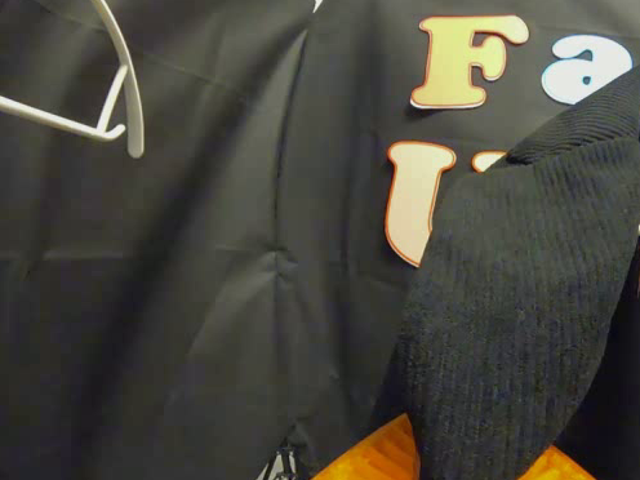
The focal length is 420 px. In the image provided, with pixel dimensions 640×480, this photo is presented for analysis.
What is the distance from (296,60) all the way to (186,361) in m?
0.915

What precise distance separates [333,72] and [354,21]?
211 millimetres

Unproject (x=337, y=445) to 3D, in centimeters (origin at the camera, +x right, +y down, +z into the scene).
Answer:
(0.4, 60.2, 95.7)

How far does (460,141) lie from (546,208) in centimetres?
78.7

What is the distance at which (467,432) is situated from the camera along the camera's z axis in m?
0.094

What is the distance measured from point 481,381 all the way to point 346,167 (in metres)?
0.954

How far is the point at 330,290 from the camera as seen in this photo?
1.019 meters

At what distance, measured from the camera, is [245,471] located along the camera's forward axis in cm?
92.9

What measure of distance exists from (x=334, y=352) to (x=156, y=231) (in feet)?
1.769

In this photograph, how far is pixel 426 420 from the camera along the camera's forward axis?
105 mm

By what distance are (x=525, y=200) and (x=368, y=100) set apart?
93.8cm

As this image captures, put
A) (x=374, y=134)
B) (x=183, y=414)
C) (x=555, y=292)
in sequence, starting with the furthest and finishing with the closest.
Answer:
(x=374, y=134) > (x=183, y=414) > (x=555, y=292)

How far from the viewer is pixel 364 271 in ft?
3.140

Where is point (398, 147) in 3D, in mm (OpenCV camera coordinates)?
(176, -244, 927)

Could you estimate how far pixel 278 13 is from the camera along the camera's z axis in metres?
0.959

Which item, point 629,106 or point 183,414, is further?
point 183,414

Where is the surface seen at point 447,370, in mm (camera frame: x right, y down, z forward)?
(35, 44, 111)

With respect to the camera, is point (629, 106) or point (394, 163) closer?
point (629, 106)

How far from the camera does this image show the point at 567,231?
122 millimetres

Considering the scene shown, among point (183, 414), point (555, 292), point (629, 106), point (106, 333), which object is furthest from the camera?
point (183, 414)

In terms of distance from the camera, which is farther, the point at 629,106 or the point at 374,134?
the point at 374,134

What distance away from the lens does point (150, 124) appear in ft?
2.255

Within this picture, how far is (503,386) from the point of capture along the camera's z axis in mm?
99
